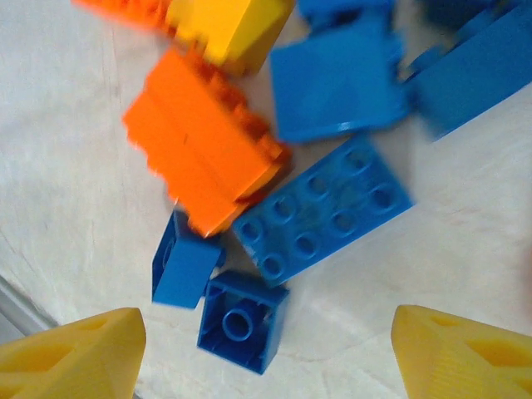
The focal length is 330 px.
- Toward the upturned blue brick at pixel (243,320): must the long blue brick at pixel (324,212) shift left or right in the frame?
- Left
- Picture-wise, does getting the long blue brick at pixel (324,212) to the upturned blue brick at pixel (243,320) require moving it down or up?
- Down
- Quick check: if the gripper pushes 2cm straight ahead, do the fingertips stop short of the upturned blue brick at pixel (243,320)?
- Yes
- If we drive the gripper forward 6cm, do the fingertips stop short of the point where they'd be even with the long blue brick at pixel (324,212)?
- No
